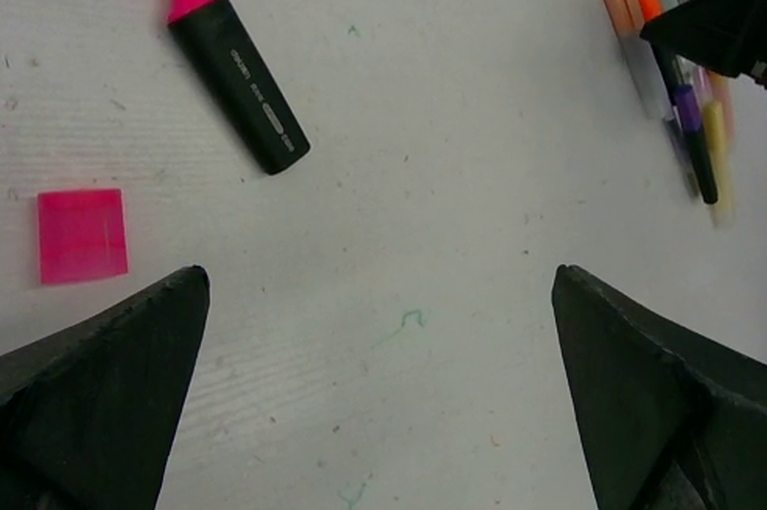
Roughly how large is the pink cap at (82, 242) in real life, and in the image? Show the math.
Real size ≈ 3.0 cm
Edge pixels: (79, 190), (85, 280)
Size in the image = √((85 - 79)² + (280 - 190)²) = 90 px
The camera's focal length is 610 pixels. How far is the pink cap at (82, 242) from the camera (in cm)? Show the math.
Distance from the camera = focal length · real size / size in the image = 610 · 3.0 / 90 = 20.3 cm
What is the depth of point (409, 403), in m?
0.302
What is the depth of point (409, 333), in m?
0.307
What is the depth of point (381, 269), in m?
0.299
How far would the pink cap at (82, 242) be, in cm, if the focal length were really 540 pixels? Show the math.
Distance from the camera = focal length · real size / size in the image = 540 · 3.0 / 90 = 18.0 cm
